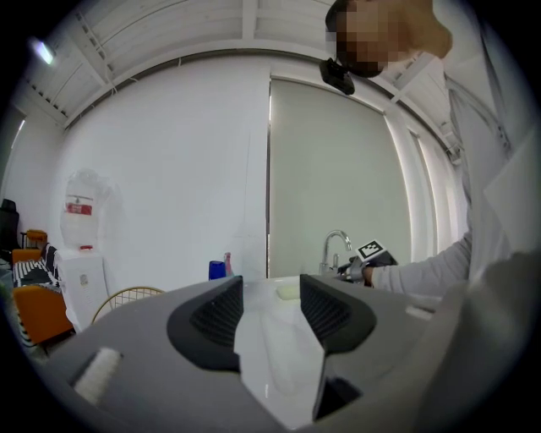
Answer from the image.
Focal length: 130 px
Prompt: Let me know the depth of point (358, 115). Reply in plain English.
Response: The depth of point (358, 115) is 101.8 cm.

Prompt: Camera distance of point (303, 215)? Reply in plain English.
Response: The distance between the camera and point (303, 215) comes out to 77.3 cm.

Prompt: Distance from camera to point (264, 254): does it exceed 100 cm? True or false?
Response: false

